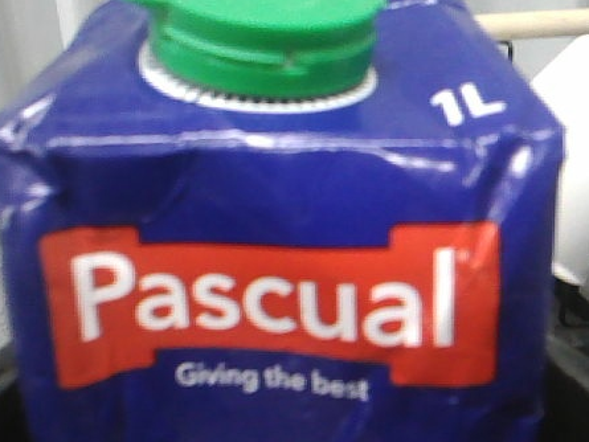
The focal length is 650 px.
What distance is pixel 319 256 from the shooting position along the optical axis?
65 millimetres

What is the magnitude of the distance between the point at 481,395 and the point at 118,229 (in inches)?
1.67

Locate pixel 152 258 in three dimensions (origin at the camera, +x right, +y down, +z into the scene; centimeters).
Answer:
(-1.4, 0.4, 6.6)

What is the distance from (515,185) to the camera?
62 millimetres

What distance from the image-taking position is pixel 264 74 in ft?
0.220

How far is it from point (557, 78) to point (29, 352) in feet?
0.921

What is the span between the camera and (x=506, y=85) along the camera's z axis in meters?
0.071

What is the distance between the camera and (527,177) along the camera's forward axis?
0.204 feet

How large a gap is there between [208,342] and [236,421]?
0.034 ft

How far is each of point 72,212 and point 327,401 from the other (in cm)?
3.4

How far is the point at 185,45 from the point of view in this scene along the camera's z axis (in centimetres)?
6.8

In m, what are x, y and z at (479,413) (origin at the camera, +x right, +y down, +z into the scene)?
(0.020, 0.021, 0.072)

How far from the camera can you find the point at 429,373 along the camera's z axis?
0.229 ft

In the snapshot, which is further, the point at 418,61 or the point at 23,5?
the point at 23,5

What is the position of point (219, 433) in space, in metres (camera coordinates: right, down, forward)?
(-0.009, 0.024, 0.073)

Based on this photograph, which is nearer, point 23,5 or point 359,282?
point 359,282

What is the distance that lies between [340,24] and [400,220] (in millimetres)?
21

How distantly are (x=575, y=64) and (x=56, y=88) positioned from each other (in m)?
0.274

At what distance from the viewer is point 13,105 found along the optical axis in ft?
0.228

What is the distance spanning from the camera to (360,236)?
0.211 feet

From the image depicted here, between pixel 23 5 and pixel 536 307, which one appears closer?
pixel 536 307
